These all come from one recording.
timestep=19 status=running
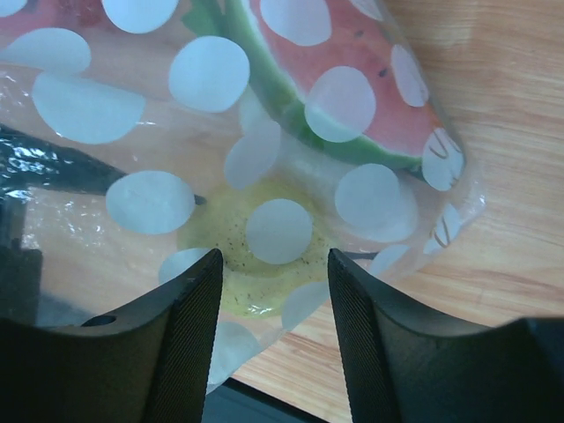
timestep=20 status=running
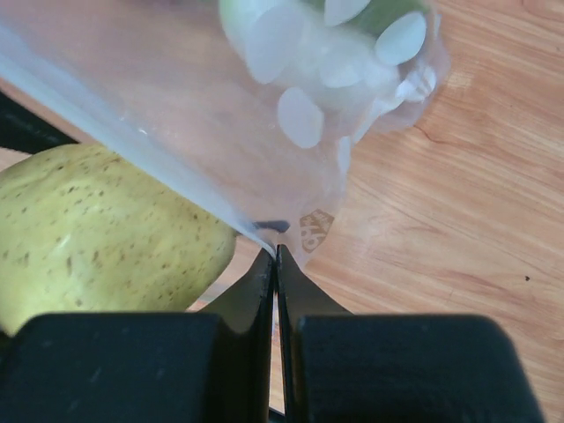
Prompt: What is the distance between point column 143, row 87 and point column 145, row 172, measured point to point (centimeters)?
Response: 20.8 cm

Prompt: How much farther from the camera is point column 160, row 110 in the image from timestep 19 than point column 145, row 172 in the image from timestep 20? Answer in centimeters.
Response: 2.6 cm

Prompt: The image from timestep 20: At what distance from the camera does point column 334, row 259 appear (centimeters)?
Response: 26.6 cm

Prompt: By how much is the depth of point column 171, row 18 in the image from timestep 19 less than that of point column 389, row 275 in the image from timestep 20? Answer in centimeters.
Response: 12.5 cm

